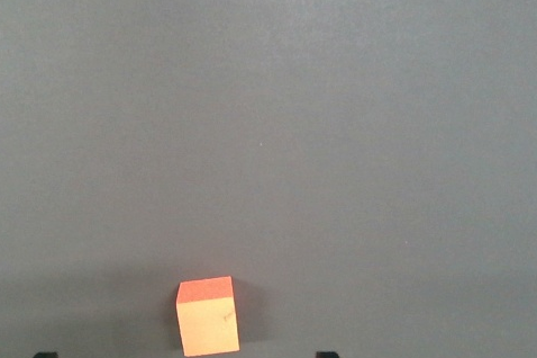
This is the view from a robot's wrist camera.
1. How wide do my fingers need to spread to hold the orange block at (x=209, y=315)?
6.2 cm.
